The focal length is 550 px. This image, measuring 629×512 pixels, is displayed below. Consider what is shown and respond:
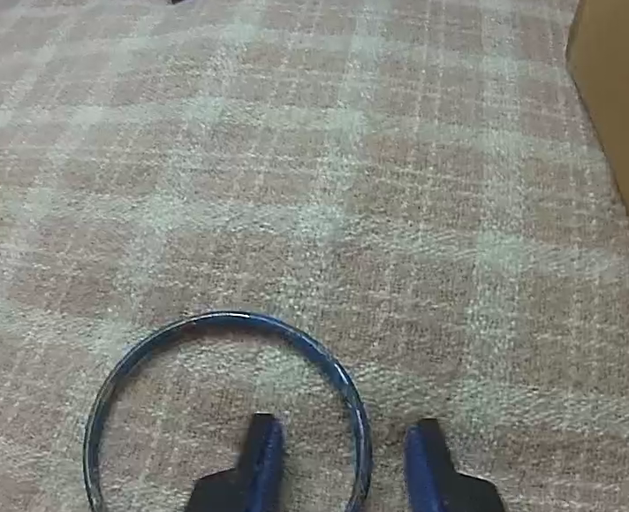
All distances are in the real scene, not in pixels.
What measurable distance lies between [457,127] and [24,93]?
0.172 metres

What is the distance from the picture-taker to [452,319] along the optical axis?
0.129 m

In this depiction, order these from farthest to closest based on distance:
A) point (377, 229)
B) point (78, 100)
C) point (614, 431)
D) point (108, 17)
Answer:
point (108, 17), point (78, 100), point (377, 229), point (614, 431)

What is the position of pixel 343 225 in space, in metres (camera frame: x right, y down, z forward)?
(0.008, -0.008, 0.147)

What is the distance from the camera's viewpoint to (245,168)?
0.161 meters

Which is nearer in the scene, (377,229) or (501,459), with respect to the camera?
(501,459)

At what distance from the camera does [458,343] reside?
0.126 m

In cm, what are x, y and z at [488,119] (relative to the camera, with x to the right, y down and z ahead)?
(5.5, -4.4, 16.3)

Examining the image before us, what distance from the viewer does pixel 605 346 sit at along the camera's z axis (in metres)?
0.121

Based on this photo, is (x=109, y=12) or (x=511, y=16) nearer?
(x=511, y=16)

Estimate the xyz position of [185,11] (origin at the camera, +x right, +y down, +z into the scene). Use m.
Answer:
(-0.056, -0.105, 0.213)

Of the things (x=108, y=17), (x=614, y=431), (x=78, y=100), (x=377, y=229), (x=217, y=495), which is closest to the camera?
(x=217, y=495)

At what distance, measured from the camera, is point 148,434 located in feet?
0.400

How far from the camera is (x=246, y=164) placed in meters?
0.161

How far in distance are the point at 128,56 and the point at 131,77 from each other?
0.015 meters

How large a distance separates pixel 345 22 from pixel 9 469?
188mm

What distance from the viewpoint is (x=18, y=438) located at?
0.124 metres

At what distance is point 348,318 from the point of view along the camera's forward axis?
0.434 ft

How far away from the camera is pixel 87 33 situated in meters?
0.215

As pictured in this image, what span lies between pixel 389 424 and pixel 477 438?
20mm

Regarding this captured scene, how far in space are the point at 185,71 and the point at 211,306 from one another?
3.84 inches
